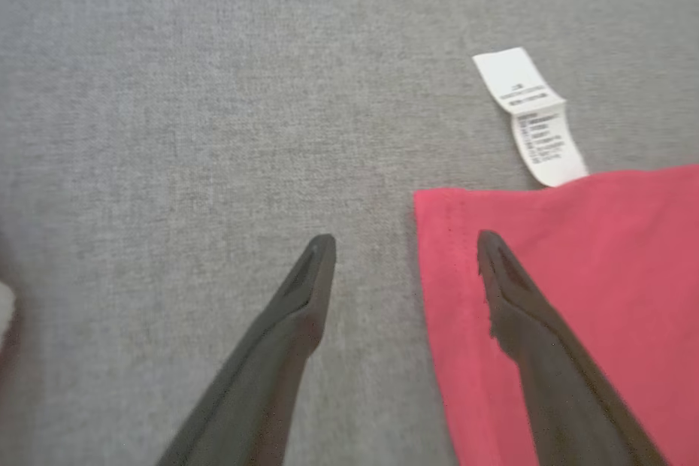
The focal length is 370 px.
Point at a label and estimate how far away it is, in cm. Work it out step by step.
Pixel: (523, 95)
Endpoints: (504, 51), (569, 180)
Apparent size = √((569 − 504)² + (180 − 51)²) = 144 px
Real size ≈ 6.2 cm
Depth = focal length × real size ÷ apparent size = 370 × 6.2 ÷ 144 = 15.9 cm
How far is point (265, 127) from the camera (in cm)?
12.7
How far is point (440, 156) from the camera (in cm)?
13.9
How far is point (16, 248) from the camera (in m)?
0.103
